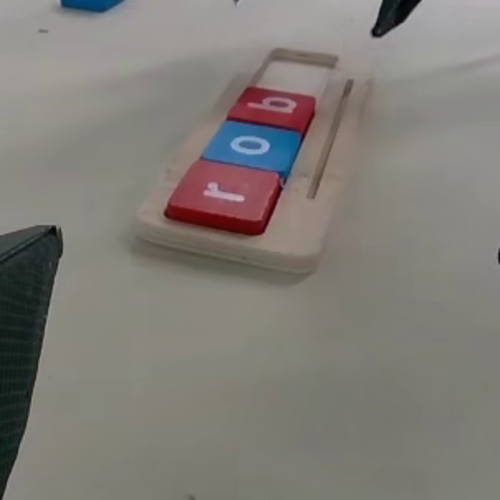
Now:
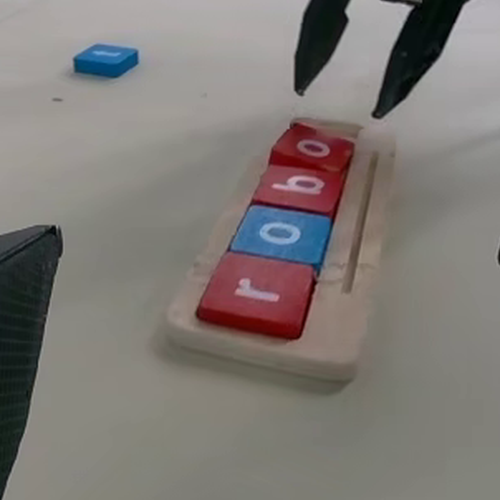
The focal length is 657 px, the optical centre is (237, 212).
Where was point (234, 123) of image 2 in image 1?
[216, 54]
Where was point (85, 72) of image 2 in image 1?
[72, 6]
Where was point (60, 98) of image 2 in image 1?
[46, 29]
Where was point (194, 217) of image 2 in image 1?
[171, 136]
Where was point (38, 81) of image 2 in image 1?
[25, 14]
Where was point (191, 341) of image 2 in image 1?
[160, 238]
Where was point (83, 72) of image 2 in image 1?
[70, 6]
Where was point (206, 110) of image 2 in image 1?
[189, 42]
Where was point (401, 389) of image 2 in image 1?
[358, 284]
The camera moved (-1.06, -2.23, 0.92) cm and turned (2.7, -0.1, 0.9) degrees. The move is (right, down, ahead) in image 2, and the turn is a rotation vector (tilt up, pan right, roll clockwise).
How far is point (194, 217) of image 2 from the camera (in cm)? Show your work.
In image 1: (171, 136)
Lens distortion: small
With the camera's turn undone = (171, 136) rotated by (-2.7, 0.1, -0.9) degrees = (172, 168)
Disparity in y = 168 − 217 = -49 px
Pixels from centre = 168 − 212 = -44 px
Depth = (focal length × move down − pixels from centre × move ahead) ÷ disparity = (657 × (-2.23) − (-44) × 0.92) ÷ (-49) = (-1465.11 − (-40.48)) ÷ (-49) = -1424.63 ÷ (-49) = 29.1 cm
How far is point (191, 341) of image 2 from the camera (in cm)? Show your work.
In image 1: (160, 238)
Lens distortion: small
With the camera's turn undone = (160, 238) rotated by (-2.7, 0.1, -0.9) degrees = (162, 270)
Disparity in y = 270 − 341 = -71 px
Pixels from centre = 270 − 212 = 58 px
Depth = (focal length × move down − pixels from centre × move ahead) ÷ disparity = (657 × (-2.23) − 58 × 0.92) ÷ (-71) = (-1465.11 − 53.36) ÷ (-71) = -1518.47 ÷ (-71) = 21.4 cm
